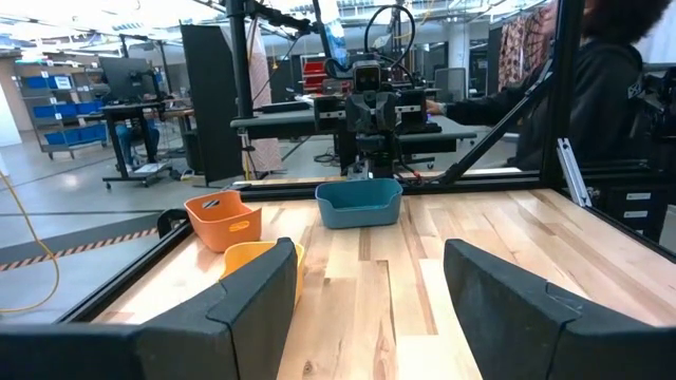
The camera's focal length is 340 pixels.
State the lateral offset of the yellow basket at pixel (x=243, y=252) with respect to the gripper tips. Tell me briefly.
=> Around 0.137 metres left.
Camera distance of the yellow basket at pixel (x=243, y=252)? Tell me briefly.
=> Looks like 0.439 metres.
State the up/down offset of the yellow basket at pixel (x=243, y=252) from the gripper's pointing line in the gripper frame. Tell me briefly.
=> It's 0.166 metres down.
